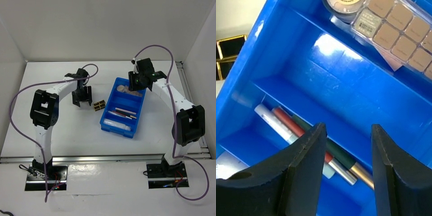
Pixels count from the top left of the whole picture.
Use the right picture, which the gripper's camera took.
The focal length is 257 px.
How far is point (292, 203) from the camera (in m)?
0.081
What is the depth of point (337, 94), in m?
0.298
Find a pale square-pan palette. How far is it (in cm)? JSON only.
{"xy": [417, 36], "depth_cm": 23.8}
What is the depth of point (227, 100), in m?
0.235
